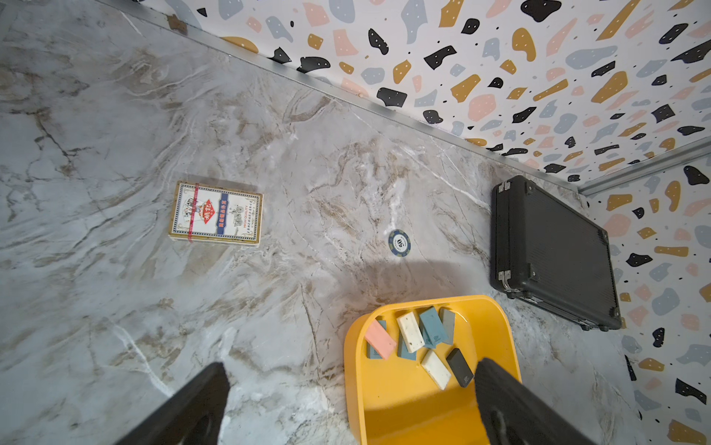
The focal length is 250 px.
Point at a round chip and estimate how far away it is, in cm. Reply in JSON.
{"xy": [398, 241], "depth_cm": 38.7}
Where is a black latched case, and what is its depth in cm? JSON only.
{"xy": [551, 267], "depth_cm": 43.5}
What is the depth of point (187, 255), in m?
0.271
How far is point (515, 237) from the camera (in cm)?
43.1
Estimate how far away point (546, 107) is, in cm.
47.2
